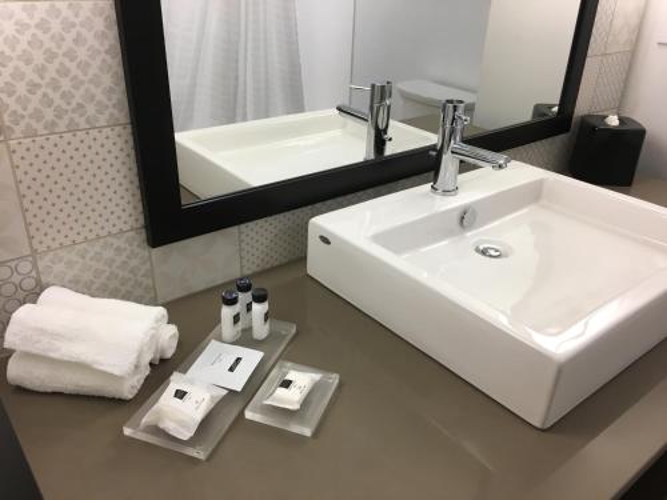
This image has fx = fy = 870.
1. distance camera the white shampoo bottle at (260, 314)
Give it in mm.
The camera is 1352mm from the white shampoo bottle at (260, 314).
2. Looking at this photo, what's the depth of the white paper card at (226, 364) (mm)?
Roughly 1299mm from the viewpoint.
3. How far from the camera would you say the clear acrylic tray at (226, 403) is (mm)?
Maybe 1236mm.
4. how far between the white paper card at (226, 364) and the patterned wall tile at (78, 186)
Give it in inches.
Estimated: 13.5in.
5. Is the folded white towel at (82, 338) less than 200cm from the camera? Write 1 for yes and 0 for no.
1
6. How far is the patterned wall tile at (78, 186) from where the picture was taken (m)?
That's 1.289m.
